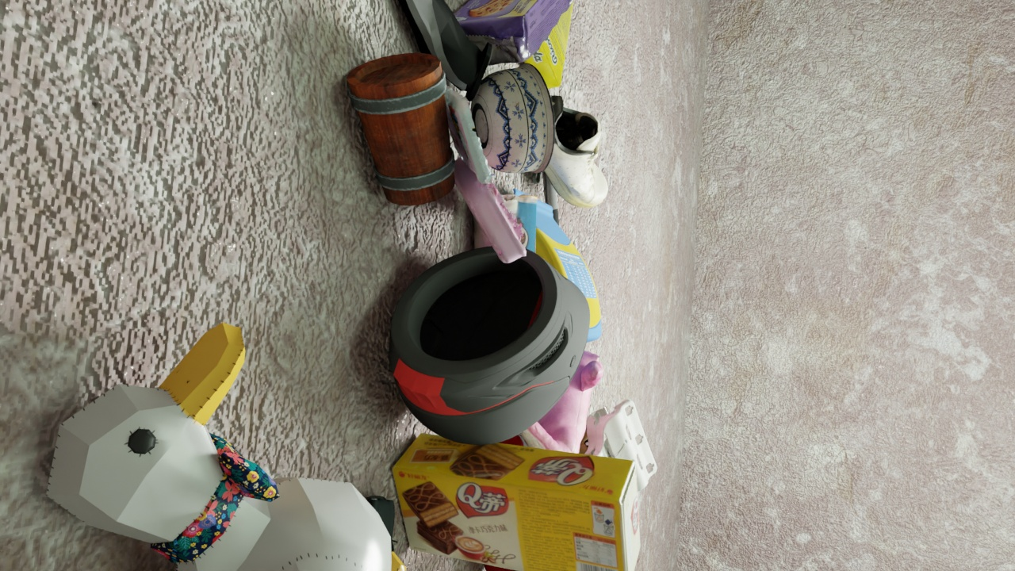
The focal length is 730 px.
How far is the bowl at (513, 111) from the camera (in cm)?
76.9
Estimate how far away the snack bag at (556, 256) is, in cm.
98.3
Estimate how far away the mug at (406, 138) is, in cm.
64.9
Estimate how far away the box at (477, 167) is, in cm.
70.5
